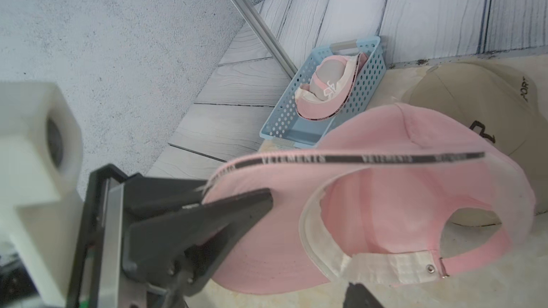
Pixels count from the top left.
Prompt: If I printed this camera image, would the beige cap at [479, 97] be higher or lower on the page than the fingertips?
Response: In the camera image, the beige cap at [479, 97] appears higher than the fingertips.

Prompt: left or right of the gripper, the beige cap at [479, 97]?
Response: Relative to my fingers, the beige cap at [479, 97] is on my right.

